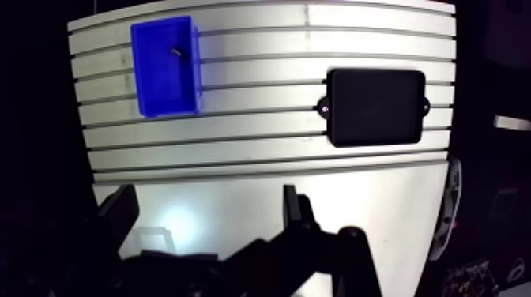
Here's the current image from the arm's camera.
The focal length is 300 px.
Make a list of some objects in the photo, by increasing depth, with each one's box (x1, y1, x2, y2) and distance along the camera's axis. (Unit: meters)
blue plastic bin: [130, 16, 202, 118], 0.509 m
small metal part: [494, 115, 531, 131], 1.573 m

